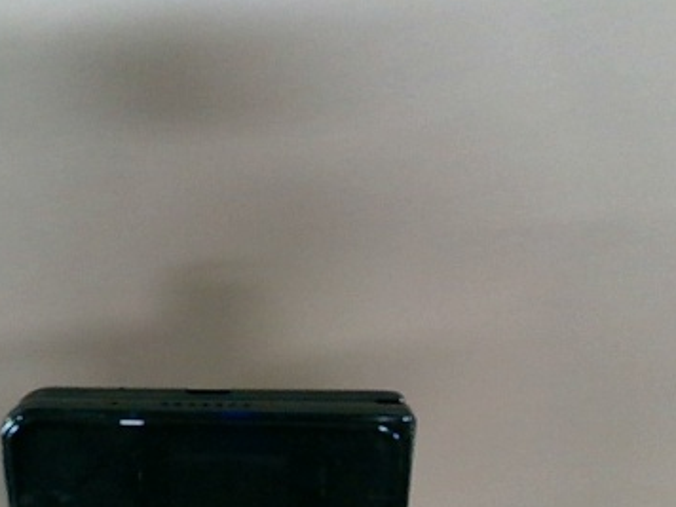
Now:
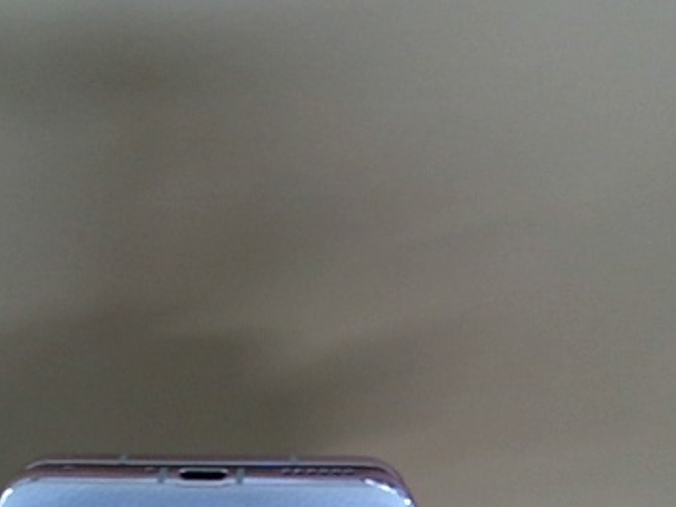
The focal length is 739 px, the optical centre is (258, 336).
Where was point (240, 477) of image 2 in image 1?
moved
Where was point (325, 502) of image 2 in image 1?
moved
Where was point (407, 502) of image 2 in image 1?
moved
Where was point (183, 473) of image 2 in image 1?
moved
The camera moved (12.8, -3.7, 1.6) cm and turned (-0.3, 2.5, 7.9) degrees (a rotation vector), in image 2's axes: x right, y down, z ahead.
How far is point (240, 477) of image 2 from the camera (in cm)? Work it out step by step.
In image 1: it moved, so can't triangulate
Estimated depth: about 13.0 cm
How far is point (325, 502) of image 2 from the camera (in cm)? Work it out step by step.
In image 1: it moved, so can't triangulate
Estimated depth: about 12.9 cm
